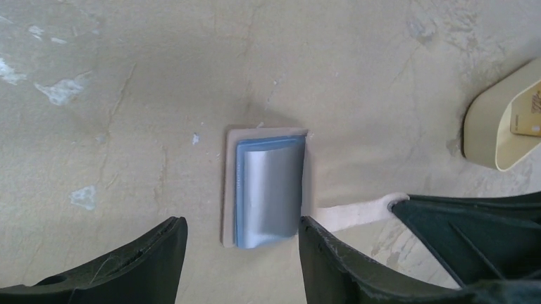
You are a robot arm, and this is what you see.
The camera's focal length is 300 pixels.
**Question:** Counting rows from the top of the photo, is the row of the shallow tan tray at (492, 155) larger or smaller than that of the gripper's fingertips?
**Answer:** smaller

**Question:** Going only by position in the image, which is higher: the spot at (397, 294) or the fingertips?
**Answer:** the fingertips

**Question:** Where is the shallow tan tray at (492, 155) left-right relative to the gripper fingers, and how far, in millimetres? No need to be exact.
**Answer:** right by 291 mm

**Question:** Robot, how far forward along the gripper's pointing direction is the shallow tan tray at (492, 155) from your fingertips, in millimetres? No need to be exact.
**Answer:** roughly 176 mm

